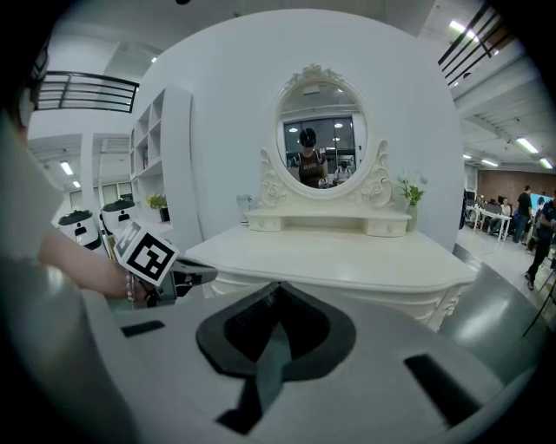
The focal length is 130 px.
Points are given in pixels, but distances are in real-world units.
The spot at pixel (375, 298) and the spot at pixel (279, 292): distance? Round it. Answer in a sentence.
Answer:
The segment joining the spot at pixel (375, 298) and the spot at pixel (279, 292) has a length of 31 cm.
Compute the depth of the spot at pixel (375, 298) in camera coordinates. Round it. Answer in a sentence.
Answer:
The photo places the spot at pixel (375, 298) at a depth of 25 cm.
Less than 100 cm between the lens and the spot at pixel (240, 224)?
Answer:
Yes.
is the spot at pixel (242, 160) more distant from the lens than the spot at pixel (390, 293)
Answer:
Yes.
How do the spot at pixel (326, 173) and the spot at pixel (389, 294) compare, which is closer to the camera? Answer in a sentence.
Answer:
Out of the spot at pixel (326, 173) and the spot at pixel (389, 294), closest to the camera is the spot at pixel (389, 294).
